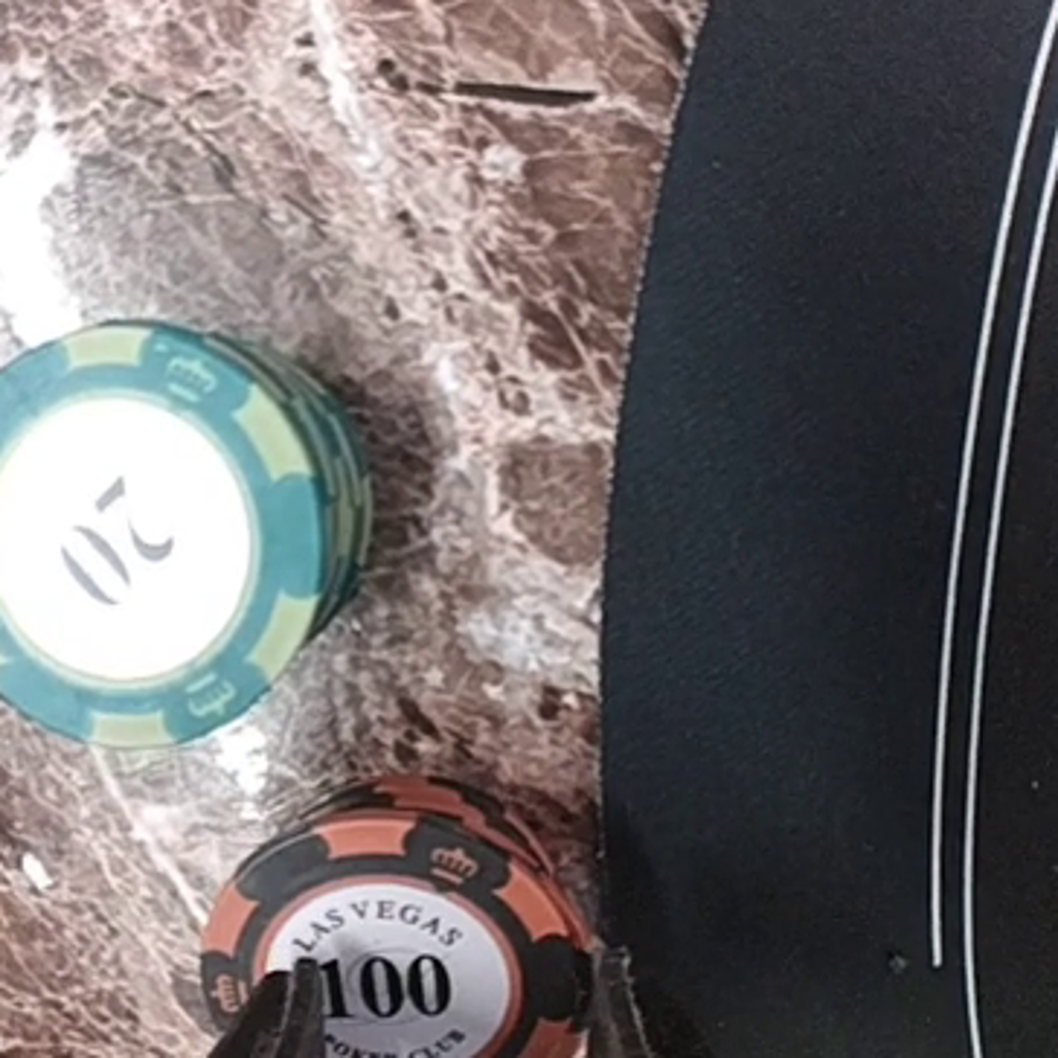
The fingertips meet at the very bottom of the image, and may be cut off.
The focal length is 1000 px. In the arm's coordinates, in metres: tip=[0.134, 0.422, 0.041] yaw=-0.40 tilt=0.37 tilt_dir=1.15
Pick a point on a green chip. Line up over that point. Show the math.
Green chip: at (138, 556)
Where the gripper would land: (459, 1012)
Error right in the image ≈ -0.030 m
Error up in the image ≈ 0.048 m
Image right, in the arm's axes = (cos(yaw), sin(yaw)) = (cos(-0.40), sin(-0.40)) = (0.921, -0.389)
Image up, in the arm's axes = (-sin(yaw), cos(yaw)) = (0.389, 0.921)
Move = error right · image right + error up · image up = -0.030 · (0.921, -0.389) + 0.048 · (0.389, 0.921) = (-0.009, 0.056) m
New position = tip + move = (0.134, 0.422) + (-0.009, 0.056) = (0.125, 0.478) m
Distance to move = √((-0.009)² + 0.056²) = 0.057 m
Lined up to begin with (within 0.02 m)? 0.057 ≥ 0.02, so no
